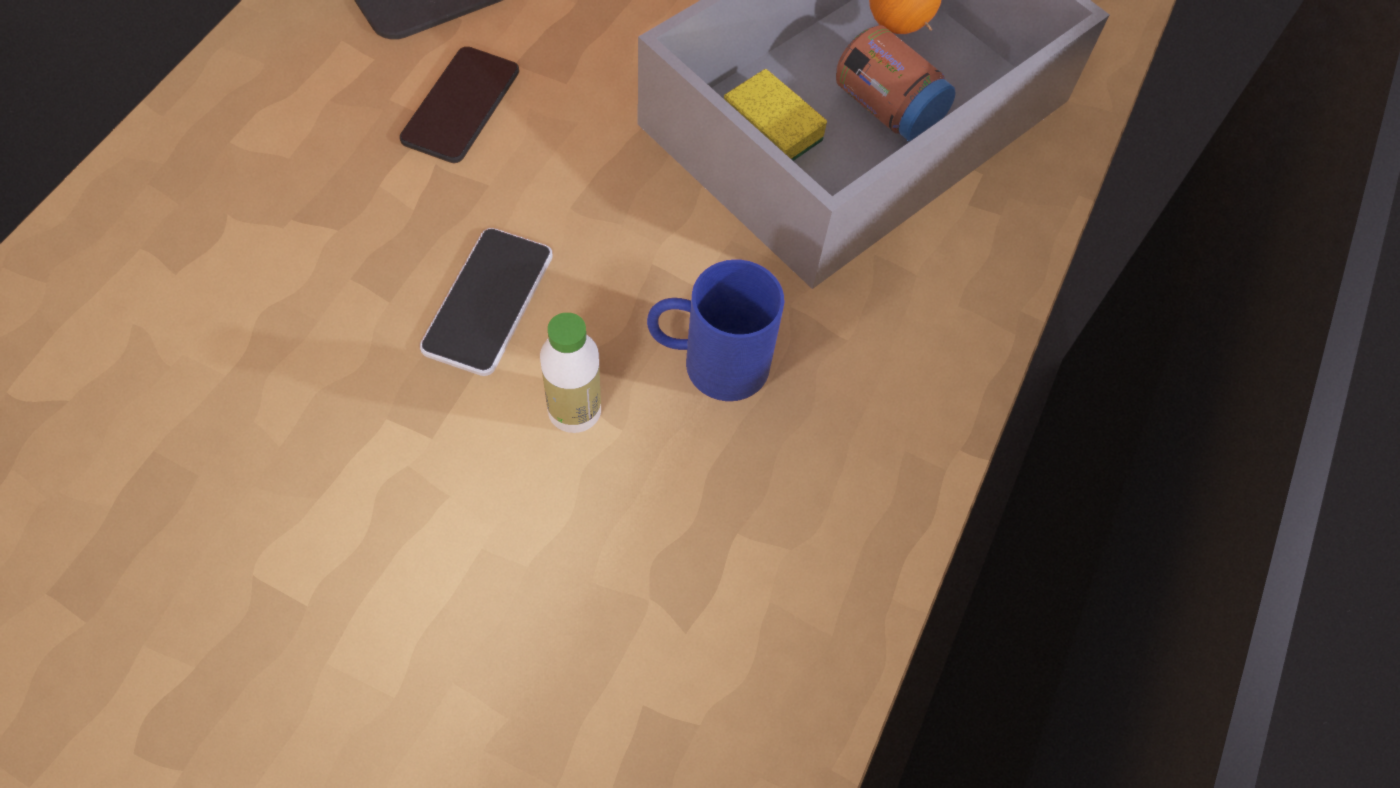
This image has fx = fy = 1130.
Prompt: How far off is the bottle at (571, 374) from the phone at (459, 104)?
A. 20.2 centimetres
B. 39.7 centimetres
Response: B

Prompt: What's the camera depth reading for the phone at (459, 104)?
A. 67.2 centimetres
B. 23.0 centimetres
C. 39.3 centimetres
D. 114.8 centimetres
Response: D

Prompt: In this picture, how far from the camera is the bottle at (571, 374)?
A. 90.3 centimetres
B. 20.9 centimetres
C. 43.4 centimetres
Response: A

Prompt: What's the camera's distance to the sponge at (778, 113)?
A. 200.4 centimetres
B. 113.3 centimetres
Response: B

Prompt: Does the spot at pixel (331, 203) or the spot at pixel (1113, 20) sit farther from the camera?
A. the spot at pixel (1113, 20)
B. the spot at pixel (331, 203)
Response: A

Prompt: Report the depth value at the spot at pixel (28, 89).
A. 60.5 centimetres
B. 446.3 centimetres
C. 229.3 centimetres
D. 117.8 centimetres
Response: C

